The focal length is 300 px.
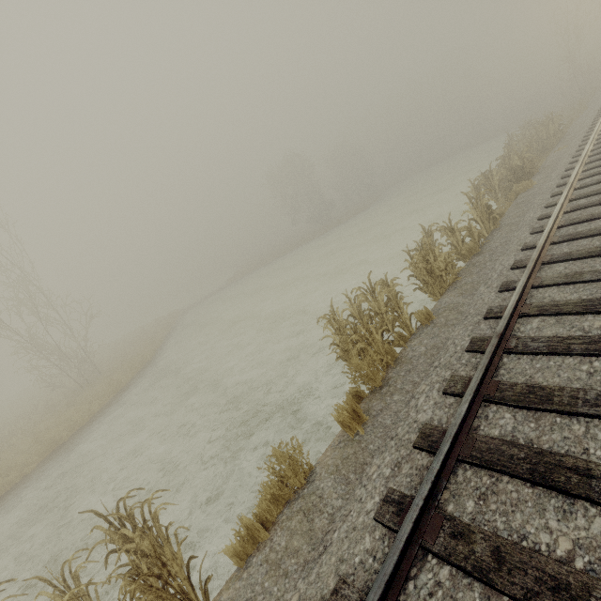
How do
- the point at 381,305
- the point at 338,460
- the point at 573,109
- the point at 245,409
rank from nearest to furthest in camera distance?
the point at 338,460 < the point at 381,305 < the point at 245,409 < the point at 573,109

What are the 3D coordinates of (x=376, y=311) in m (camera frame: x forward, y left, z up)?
(8.02, -2.02, -0.29)

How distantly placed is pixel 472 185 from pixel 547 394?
1323cm

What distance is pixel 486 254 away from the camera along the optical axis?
27.4 feet

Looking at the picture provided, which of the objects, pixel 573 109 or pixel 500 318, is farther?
pixel 573 109

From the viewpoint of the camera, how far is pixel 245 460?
677 centimetres

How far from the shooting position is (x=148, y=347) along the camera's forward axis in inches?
945

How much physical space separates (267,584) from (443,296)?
21.8 ft

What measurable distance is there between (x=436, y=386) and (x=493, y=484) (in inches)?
66.4

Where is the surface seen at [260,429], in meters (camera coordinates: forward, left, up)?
(7.55, 1.00, -3.24)

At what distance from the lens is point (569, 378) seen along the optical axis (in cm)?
366

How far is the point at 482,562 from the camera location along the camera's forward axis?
250 centimetres

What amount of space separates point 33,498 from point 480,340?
1443 centimetres

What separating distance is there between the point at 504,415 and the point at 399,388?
175cm

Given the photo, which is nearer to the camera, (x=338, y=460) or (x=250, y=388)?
(x=338, y=460)

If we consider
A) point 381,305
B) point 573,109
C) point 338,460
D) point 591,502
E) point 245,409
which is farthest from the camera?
point 573,109

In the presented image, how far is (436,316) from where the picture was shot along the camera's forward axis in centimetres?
677

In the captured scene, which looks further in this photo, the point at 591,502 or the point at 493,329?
the point at 493,329

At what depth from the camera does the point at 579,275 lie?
17.2 ft

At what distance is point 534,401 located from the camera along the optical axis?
140 inches
